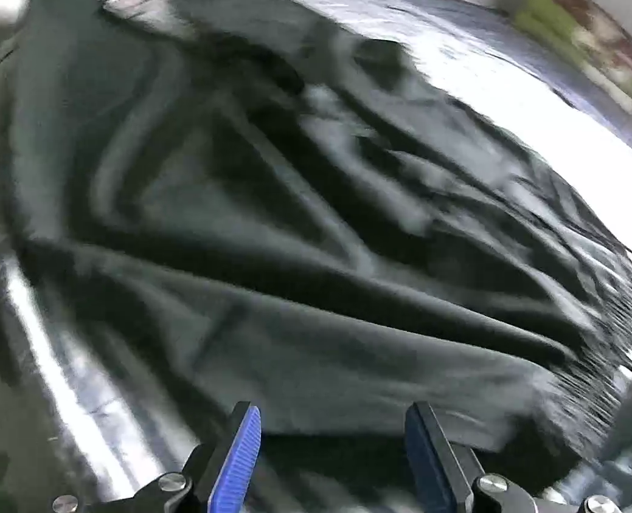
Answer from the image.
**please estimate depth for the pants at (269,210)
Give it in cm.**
22.0 centimeters

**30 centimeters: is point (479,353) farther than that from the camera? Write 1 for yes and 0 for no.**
0

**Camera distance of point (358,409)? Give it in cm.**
15.9 centimeters

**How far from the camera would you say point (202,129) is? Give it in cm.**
26.5 centimeters

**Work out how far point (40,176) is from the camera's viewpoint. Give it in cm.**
22.9 centimeters

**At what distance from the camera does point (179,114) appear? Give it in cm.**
28.4 centimeters

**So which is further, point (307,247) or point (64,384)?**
Point (307,247)

